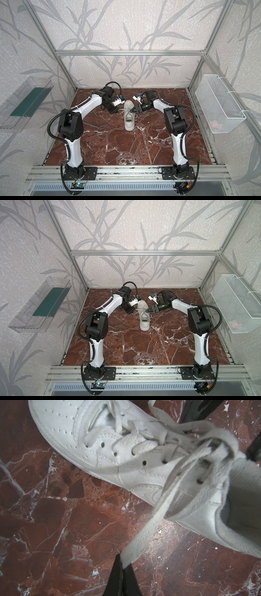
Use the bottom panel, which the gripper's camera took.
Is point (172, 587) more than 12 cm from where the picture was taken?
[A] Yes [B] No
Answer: A
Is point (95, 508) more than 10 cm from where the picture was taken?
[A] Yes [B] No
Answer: A
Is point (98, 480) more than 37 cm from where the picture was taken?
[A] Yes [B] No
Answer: B
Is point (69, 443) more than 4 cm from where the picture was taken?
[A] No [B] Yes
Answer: B
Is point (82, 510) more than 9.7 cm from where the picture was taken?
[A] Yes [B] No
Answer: A
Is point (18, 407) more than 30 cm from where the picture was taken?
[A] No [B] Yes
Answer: A
